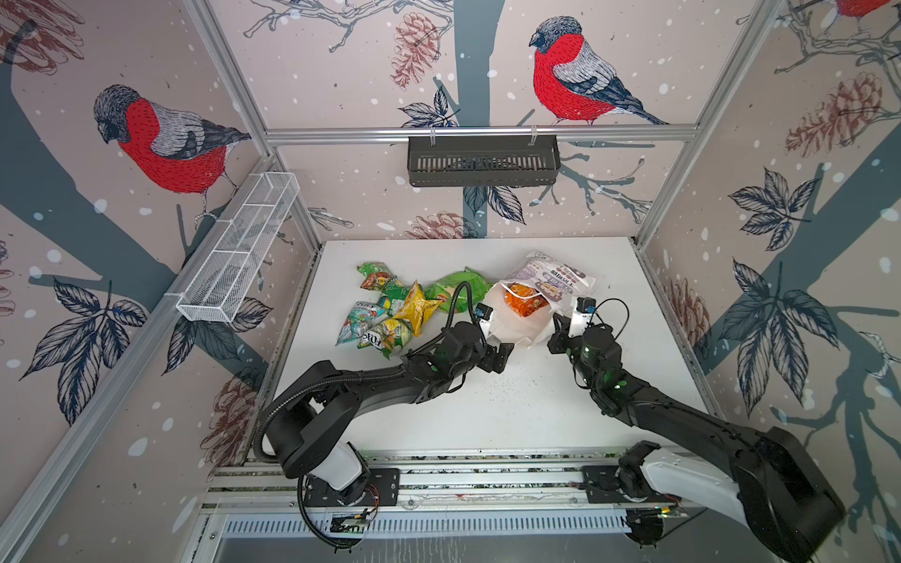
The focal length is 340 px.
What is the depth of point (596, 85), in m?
0.876
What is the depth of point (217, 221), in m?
0.775
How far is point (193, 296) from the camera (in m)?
0.668
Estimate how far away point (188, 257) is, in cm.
70.5
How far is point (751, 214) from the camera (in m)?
0.772
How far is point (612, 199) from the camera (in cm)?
114.4
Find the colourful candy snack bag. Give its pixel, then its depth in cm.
(356, 322), 95.0 cm
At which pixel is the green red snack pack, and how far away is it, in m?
(377, 275), 1.056 m
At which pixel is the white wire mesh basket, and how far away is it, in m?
(212, 296), 0.700 m
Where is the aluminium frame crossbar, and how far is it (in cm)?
(614, 133), 94.8 cm
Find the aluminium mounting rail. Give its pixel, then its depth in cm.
(473, 475), 77.1 cm
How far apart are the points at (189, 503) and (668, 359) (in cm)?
117.6
